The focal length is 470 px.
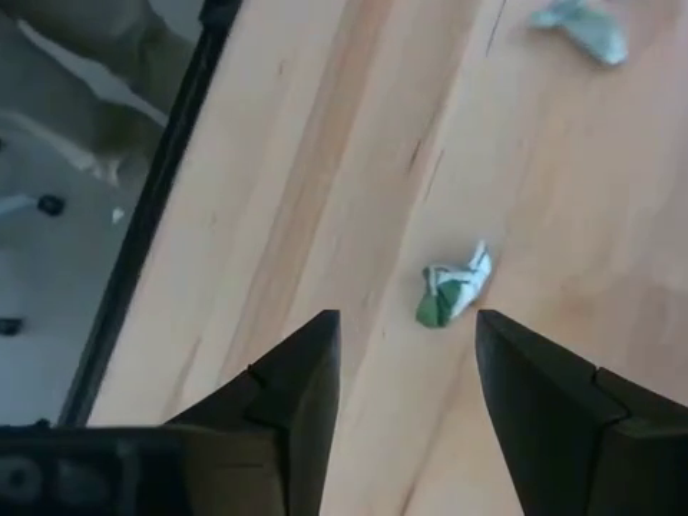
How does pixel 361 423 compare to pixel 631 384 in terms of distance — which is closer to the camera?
pixel 631 384

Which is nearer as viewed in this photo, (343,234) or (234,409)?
(234,409)

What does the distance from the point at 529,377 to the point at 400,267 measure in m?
0.146

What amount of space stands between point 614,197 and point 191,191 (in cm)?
21.8

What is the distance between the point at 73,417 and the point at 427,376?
0.684ft

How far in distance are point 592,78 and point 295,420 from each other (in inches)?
8.32

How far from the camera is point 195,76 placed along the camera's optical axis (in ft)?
0.929

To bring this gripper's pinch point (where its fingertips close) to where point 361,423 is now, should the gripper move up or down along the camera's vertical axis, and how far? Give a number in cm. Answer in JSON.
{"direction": "down", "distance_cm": 5.8}

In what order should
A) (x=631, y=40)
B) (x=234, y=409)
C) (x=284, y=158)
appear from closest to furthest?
(x=234, y=409)
(x=631, y=40)
(x=284, y=158)

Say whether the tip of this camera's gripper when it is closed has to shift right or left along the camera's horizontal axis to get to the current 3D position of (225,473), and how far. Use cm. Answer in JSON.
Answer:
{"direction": "left", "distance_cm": 2.9}

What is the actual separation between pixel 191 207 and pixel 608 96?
0.723 ft

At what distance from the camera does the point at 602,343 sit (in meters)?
0.186

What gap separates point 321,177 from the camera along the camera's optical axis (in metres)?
0.244

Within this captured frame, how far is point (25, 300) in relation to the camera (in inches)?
58.70

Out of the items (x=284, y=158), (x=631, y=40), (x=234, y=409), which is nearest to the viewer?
(x=234, y=409)

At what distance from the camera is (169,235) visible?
0.893 ft

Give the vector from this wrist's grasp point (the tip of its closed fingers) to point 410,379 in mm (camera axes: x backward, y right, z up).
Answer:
(-104, 13, -37)

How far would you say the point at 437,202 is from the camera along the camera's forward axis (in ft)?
0.723

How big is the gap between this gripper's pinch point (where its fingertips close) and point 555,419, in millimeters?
42

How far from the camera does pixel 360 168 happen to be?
0.237m

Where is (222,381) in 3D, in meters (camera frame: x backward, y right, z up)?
(-0.246, -0.062, -0.064)

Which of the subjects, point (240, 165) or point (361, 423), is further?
point (240, 165)

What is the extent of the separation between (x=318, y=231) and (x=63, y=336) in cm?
145.1

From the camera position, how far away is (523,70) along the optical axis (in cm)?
21.6

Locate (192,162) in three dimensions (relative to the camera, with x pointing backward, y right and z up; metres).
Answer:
(-0.275, -0.087, 0.055)

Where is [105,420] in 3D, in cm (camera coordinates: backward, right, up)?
(-26.9, -13.3, -9.1)

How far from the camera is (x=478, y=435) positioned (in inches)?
7.79
